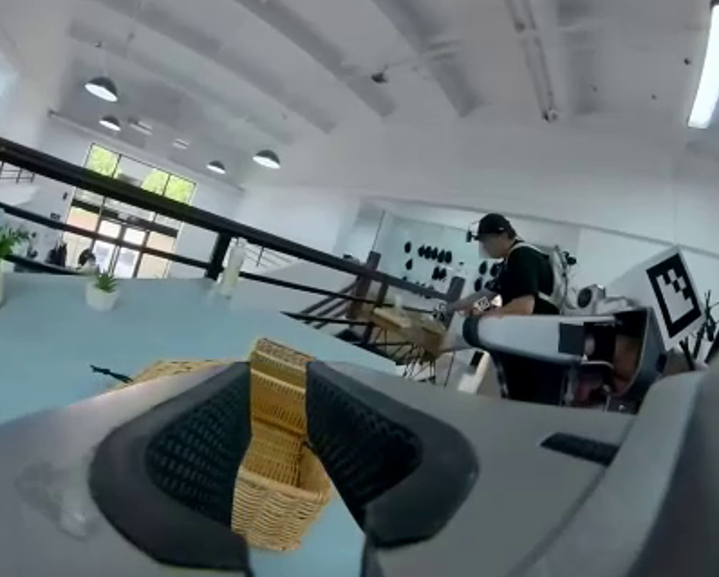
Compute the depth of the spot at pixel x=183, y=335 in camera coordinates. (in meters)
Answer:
0.49 metres
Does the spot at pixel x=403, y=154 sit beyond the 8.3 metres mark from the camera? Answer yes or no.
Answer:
no
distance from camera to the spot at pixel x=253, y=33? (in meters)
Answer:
2.58 metres
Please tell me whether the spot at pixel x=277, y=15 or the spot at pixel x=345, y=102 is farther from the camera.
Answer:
the spot at pixel x=345, y=102
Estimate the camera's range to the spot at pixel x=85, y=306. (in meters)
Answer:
0.36 metres
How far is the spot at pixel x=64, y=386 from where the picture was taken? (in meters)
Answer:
0.21 metres
